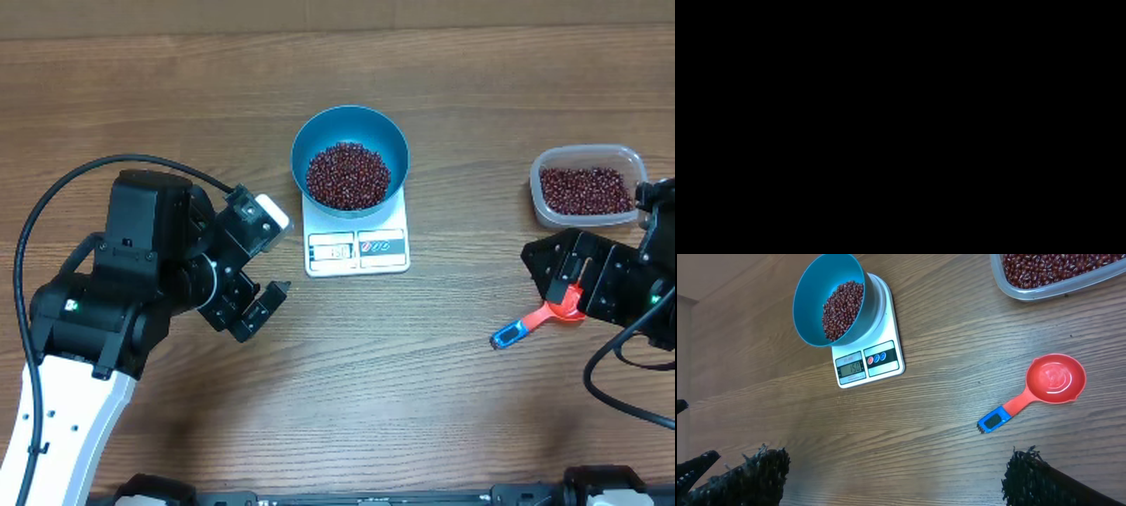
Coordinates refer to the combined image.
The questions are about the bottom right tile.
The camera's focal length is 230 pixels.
The horizontal offset in the image from the tool tip to the scoop at <1049, 383> is 20 cm to the right.
In camera coordinates, the scoop at <1049, 383> has a depth of 30 cm.
